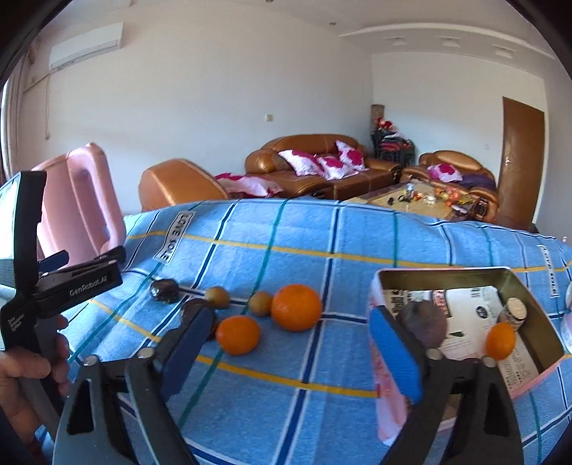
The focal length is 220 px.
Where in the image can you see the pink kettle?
[82,204]

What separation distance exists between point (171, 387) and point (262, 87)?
2829mm

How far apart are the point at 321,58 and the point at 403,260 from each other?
3.574m

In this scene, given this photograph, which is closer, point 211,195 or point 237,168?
point 211,195

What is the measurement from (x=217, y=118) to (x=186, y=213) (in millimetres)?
2152

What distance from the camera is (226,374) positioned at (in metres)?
0.153

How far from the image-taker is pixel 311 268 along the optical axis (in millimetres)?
256

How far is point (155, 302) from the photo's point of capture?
0.223 metres

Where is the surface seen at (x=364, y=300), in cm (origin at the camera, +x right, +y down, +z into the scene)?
(8.1, 5.8, 22.1)

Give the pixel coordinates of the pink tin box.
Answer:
(529, 299)

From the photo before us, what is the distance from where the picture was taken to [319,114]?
2772 millimetres

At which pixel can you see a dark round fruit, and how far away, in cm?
(423,321), 13.8 cm

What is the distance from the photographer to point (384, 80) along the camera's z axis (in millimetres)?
3058

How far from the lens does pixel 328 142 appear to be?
106.41 inches

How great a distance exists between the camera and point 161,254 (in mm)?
292

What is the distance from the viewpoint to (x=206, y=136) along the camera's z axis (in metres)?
1.959

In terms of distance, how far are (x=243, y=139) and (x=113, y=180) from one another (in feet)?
4.859

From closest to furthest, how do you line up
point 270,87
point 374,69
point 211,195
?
point 211,195, point 270,87, point 374,69

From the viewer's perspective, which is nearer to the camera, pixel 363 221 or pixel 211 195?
pixel 363 221

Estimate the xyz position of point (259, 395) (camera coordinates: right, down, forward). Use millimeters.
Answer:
(-22, 112, 137)
